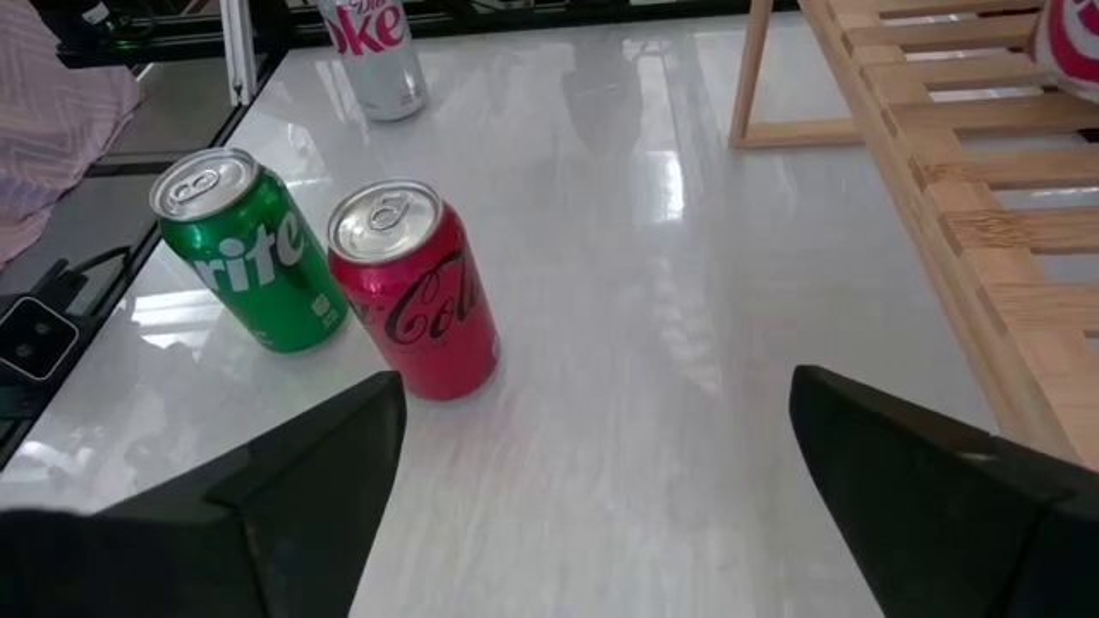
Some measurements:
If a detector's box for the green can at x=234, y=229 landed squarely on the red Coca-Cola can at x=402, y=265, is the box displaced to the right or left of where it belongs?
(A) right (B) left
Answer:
A
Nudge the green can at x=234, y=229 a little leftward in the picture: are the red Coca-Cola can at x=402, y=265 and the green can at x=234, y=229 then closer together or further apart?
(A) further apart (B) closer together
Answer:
A
